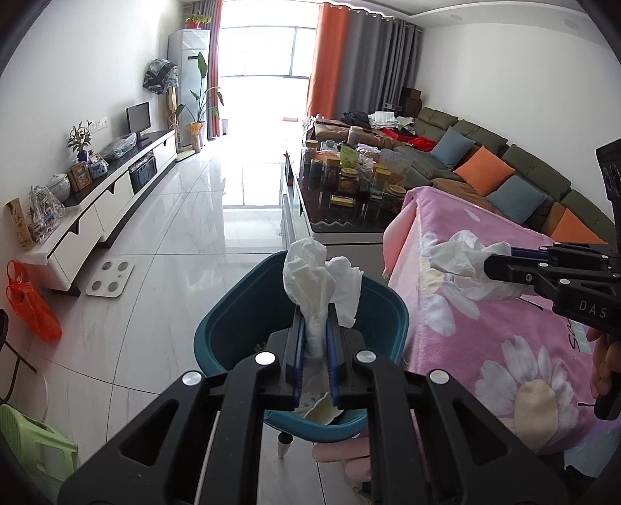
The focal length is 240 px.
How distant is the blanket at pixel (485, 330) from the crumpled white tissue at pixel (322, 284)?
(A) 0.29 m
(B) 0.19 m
(B) 0.19 m
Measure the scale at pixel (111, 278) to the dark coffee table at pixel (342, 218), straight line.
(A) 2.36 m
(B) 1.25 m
(B) 1.25 m
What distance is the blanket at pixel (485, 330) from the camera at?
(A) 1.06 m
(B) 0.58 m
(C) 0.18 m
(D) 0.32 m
(C) 0.18 m
